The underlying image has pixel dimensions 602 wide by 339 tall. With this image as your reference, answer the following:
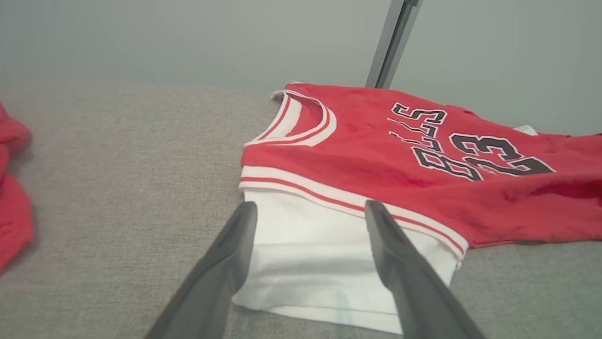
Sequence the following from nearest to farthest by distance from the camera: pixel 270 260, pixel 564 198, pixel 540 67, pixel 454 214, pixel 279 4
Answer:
pixel 270 260
pixel 454 214
pixel 564 198
pixel 279 4
pixel 540 67

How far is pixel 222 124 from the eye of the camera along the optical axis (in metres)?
0.26

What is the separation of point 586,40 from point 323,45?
0.69 meters

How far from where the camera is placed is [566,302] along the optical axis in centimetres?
16.1

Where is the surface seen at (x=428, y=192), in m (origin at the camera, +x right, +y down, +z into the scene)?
(0.091, 0.017, 0.189)

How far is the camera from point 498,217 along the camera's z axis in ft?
0.62

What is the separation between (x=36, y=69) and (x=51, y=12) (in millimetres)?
121

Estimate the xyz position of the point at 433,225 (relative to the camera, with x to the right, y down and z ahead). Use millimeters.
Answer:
(85, 36, 167)

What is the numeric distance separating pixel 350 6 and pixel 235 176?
507mm

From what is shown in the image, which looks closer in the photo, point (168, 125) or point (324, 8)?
point (168, 125)

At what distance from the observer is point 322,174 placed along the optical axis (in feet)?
0.64

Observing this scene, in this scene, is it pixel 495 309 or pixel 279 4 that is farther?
pixel 279 4

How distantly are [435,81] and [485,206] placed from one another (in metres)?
0.60

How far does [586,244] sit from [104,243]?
35.8 centimetres

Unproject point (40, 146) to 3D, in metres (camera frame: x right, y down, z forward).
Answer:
(-0.191, -0.017, 0.202)

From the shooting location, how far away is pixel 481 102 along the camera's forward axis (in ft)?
2.43

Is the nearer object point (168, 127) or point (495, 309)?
point (495, 309)

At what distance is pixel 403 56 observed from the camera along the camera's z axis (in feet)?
2.12

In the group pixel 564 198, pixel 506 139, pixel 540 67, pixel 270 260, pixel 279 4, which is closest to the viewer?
pixel 270 260

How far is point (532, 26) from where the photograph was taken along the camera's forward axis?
0.62 meters

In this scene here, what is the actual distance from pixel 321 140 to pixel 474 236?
0.14 metres

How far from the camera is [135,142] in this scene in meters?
0.22

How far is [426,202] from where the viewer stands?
18.3cm
